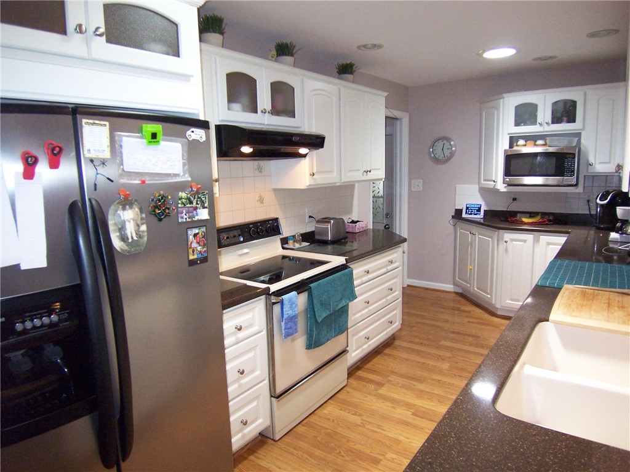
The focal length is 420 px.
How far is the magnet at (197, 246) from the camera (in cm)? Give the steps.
Edge pixels: (196, 227), (198, 264)
True span ≈ 15.1 cm
Span in the image = √((198 − 196)² + (264 − 227)²) = 37 px
Distance = focal length × true span ÷ span in the image = 420 × 15.1 ÷ 37 = 171.4 cm
